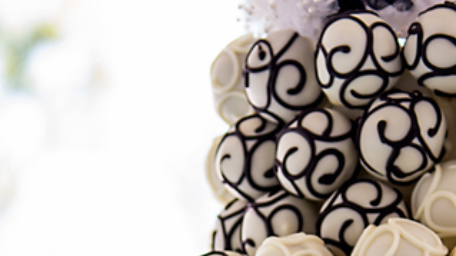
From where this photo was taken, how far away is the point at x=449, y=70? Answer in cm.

67.9 centimeters.

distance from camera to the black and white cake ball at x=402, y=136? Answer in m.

0.671 meters.

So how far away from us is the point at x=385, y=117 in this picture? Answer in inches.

26.5 inches.

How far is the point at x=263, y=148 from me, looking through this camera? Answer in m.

0.728 meters.

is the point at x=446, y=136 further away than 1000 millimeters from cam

No.

